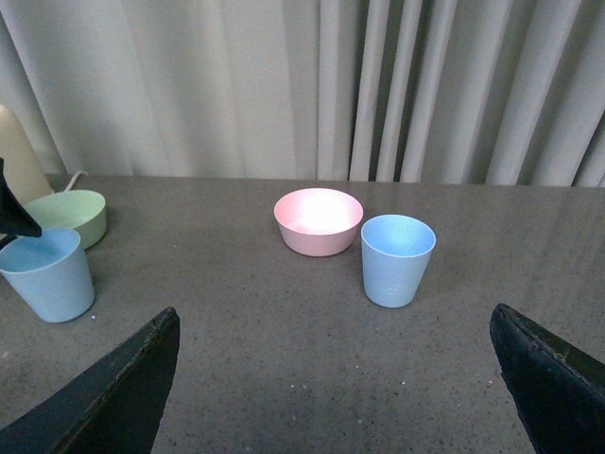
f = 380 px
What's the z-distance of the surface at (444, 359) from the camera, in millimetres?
Roughly 360 millimetres.
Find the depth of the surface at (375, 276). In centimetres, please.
Roughly 39.9 centimetres.
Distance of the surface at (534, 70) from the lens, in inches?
Roughly 22.1 inches.
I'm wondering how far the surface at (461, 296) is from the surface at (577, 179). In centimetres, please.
Roughly 41.6 centimetres.
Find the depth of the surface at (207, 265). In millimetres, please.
Roughly 487 millimetres.
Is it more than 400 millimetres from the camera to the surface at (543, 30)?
Yep.
